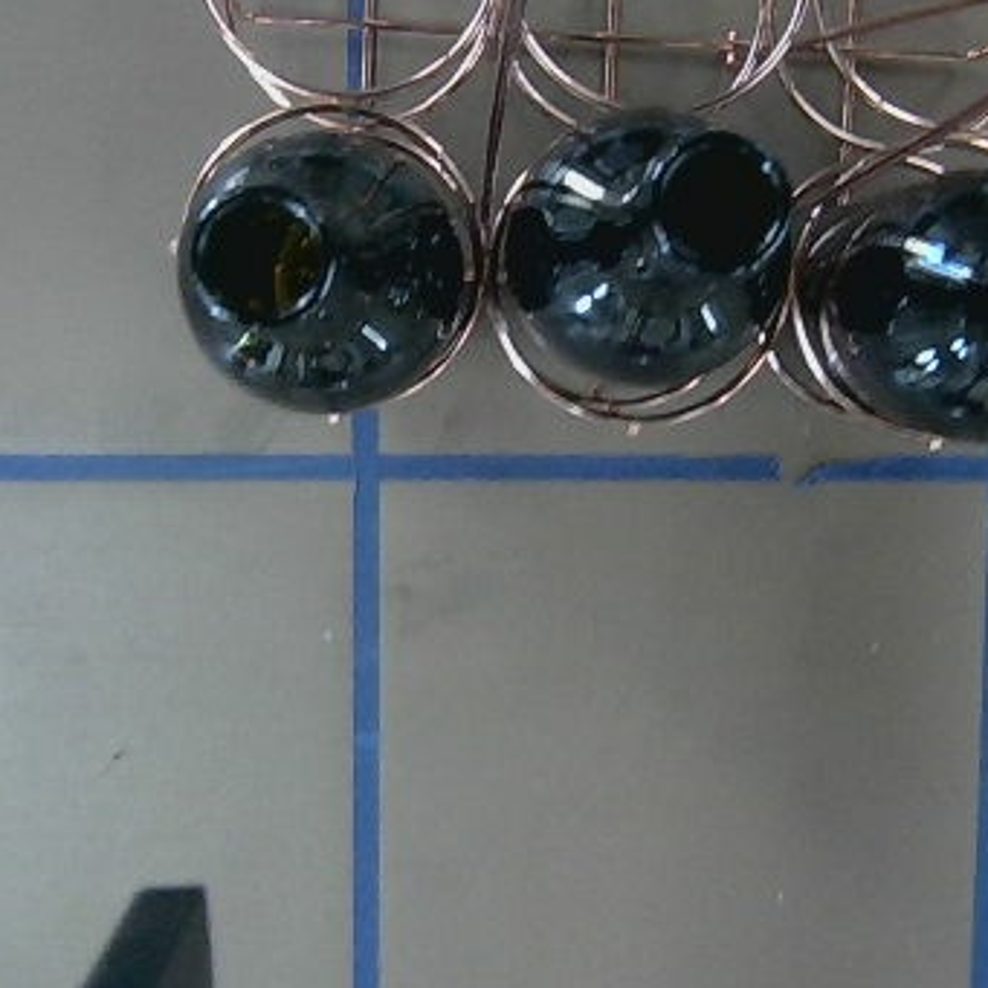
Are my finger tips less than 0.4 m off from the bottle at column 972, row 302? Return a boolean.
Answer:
true
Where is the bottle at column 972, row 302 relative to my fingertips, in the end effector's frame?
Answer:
0.096 m to the right, 0.069 m up, 0.163 m forward
